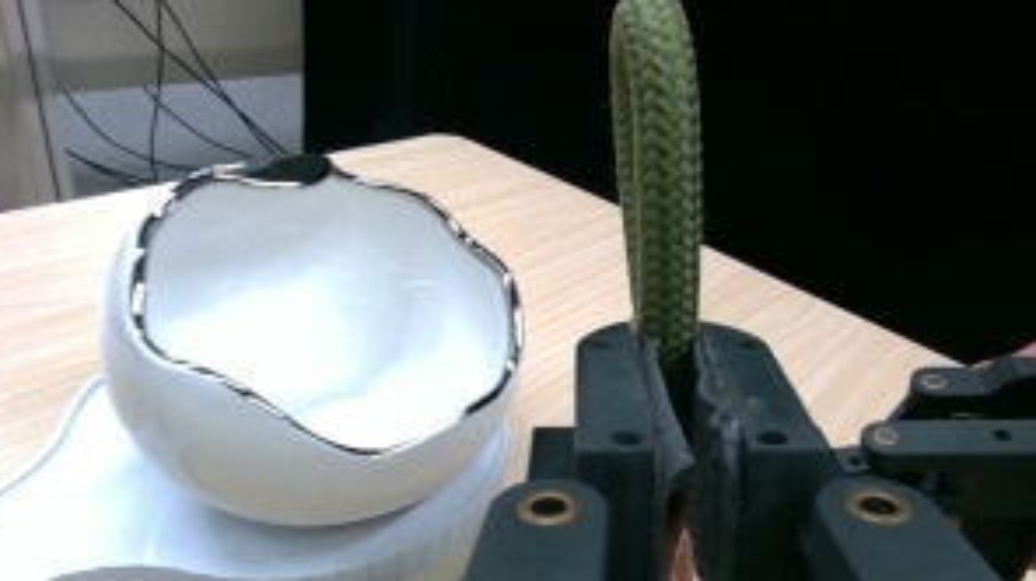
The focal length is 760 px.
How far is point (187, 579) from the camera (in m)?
0.240
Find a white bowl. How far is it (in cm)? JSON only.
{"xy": [313, 327], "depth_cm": 29.9}
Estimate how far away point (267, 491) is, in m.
0.220
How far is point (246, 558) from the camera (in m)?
0.247
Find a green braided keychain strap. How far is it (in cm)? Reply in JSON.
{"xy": [652, 68], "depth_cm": 9.2}
